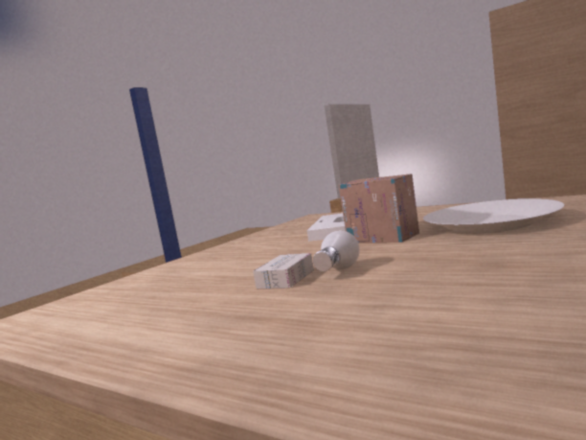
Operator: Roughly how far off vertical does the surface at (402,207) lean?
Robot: approx. 1°
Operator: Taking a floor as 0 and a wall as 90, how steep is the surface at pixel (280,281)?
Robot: approx. 90°
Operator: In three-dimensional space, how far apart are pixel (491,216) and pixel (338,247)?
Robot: approx. 343 mm
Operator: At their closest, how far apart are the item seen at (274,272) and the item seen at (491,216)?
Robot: approx. 205 mm
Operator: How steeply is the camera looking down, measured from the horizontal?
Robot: approx. 7°
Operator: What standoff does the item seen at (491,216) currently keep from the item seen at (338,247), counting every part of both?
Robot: approx. 152 mm
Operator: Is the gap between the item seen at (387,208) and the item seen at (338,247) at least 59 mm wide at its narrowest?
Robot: yes
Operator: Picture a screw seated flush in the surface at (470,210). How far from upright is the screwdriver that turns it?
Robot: approx. 25°
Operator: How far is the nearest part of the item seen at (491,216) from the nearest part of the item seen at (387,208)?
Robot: approx. 8 mm
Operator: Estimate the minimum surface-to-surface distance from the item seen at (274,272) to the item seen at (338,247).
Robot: approx. 15 mm
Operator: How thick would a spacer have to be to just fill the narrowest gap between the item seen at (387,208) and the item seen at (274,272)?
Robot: approx. 153 mm
